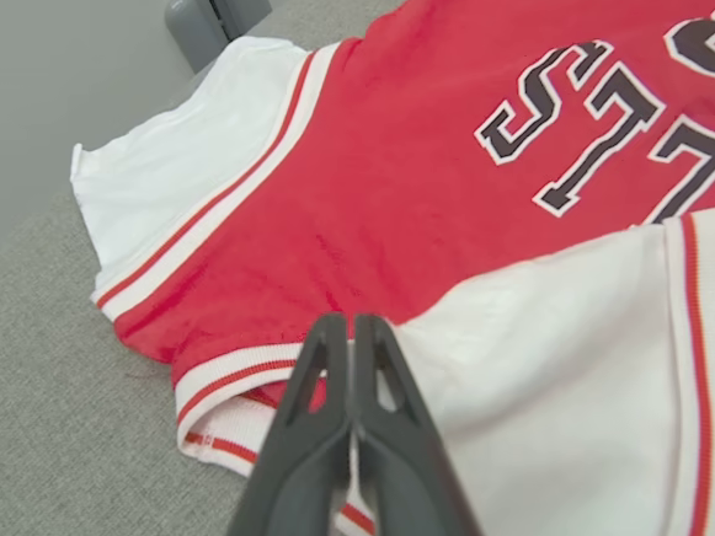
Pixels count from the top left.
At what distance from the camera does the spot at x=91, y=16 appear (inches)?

Approx. 21.5 inches

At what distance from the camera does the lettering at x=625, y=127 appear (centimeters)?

Approx. 21.7 centimeters

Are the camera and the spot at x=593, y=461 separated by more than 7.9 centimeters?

Yes

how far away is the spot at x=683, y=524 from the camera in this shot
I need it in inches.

Approx. 5.6 inches

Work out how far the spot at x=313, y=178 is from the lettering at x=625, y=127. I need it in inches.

Approx. 4.7 inches

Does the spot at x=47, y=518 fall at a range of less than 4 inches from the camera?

No

